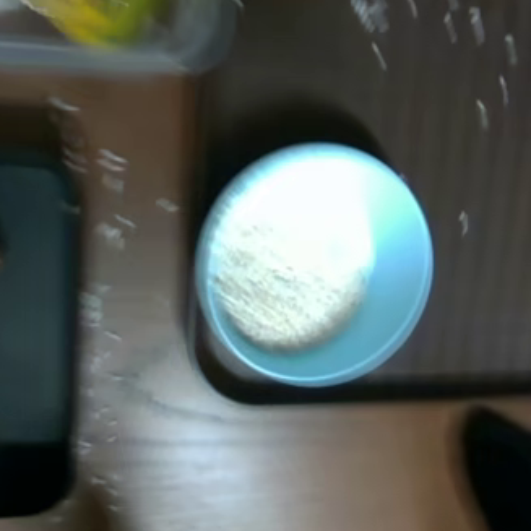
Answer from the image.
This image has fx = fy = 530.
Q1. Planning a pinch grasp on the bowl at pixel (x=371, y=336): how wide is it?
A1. 12.4 cm

